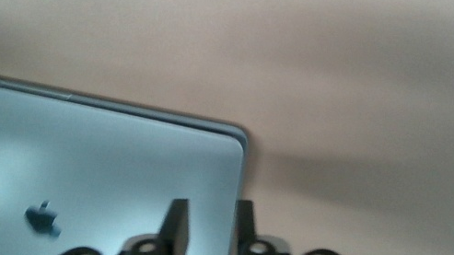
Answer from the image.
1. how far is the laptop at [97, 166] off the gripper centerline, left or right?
3.4 inches left
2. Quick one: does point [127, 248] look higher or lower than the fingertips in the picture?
lower
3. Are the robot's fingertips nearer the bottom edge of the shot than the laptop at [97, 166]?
yes
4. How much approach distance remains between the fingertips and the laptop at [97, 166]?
approx. 3.5 inches
